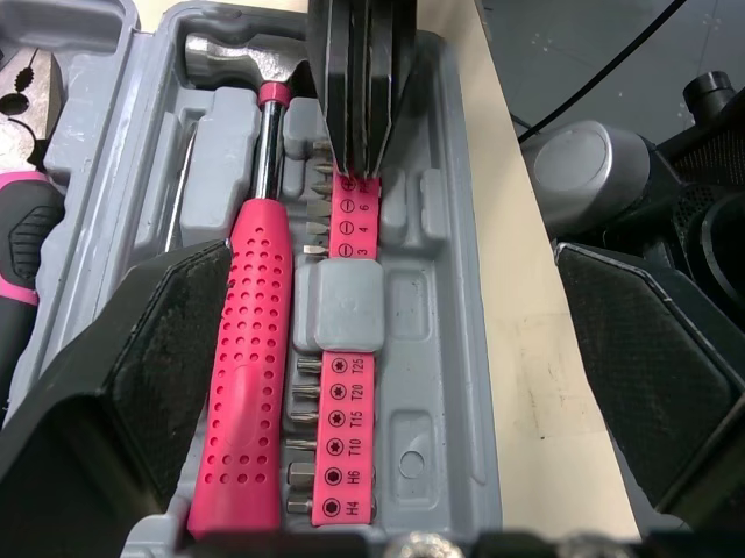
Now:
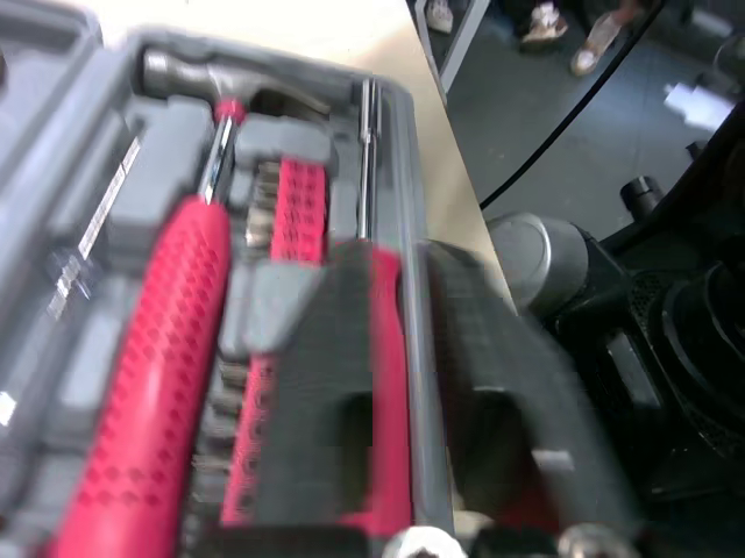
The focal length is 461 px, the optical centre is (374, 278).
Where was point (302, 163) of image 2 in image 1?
hidden
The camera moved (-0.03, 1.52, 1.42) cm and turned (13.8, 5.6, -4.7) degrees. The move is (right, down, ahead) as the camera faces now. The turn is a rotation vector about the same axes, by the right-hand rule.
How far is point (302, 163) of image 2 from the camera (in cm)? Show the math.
Same point in image 1: hidden, so can't triangulate
Estimated depth: about 15.3 cm
